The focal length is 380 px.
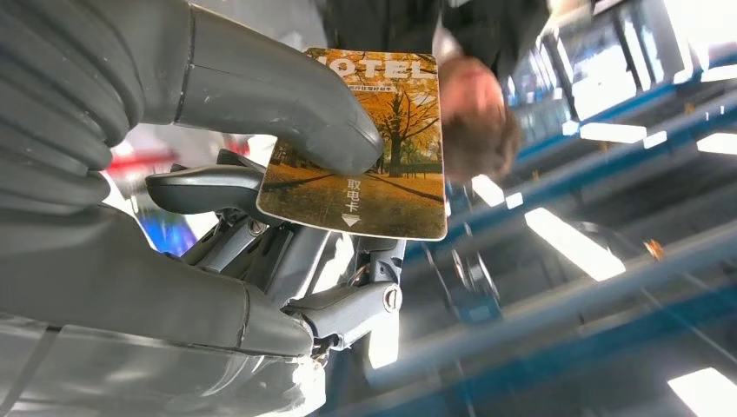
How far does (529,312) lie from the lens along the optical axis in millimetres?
2451

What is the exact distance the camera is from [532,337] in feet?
8.269

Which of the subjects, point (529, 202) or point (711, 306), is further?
point (529, 202)

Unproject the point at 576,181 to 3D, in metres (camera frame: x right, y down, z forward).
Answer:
(2.266, -0.348, 4.034)

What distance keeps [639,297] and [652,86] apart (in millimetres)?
3656

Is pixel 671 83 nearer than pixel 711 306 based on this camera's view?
No

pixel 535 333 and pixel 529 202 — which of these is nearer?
pixel 535 333

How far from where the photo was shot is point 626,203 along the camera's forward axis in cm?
346.9

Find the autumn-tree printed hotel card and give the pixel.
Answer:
(406, 156)

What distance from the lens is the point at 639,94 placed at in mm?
4752

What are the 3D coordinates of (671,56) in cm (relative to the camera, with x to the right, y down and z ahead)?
(374.4, -192.7, 456.8)

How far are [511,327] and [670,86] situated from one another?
14.037 feet

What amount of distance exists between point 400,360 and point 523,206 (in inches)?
96.32

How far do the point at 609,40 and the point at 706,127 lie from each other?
1539 mm

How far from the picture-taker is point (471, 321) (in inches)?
93.41

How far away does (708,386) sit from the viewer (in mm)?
1525

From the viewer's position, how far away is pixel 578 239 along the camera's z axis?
289.0 centimetres

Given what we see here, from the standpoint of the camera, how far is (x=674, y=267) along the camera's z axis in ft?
7.489
